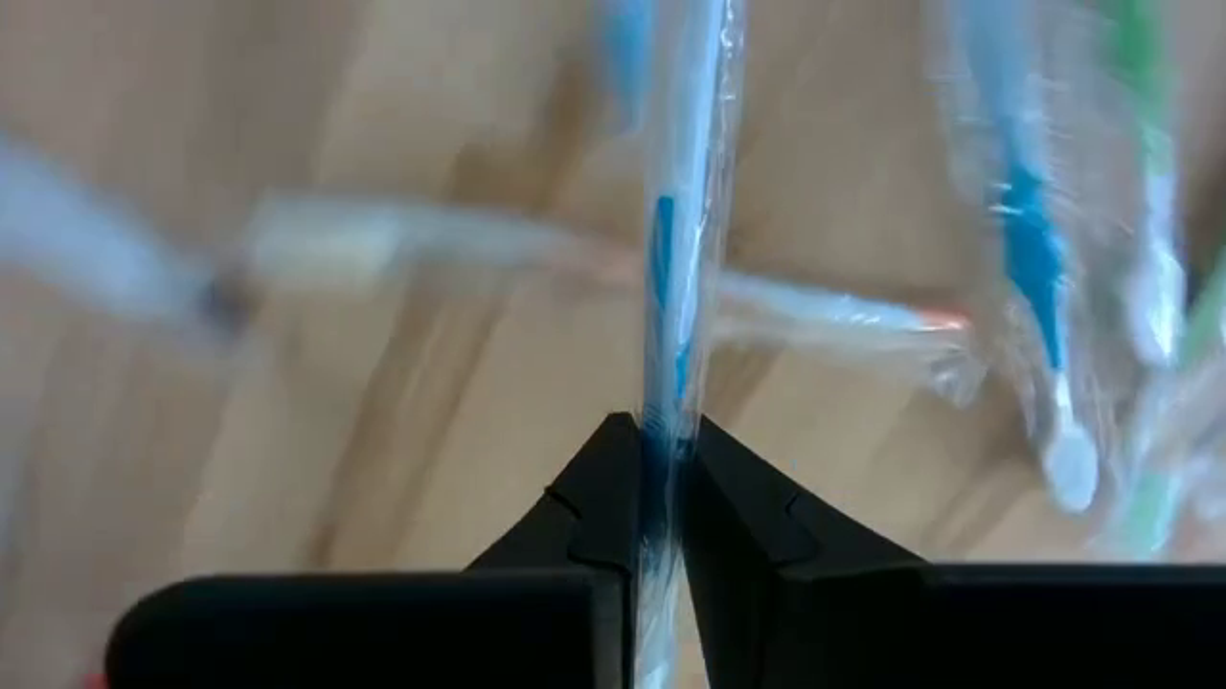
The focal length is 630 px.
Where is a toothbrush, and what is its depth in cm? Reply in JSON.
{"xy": [1006, 104], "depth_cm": 14.7}
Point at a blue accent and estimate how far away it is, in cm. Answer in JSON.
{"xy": [1031, 242], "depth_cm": 16.1}
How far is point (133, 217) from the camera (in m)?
0.148
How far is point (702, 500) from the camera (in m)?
0.083
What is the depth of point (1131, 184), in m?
0.153
